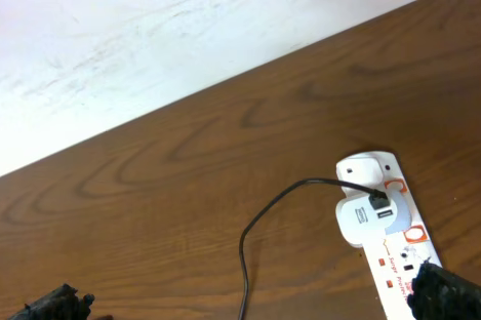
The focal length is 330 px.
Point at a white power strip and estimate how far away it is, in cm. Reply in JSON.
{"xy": [386, 230], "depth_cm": 32.4}
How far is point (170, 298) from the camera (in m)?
0.452
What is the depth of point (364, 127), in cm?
42.4
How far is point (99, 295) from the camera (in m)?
0.501
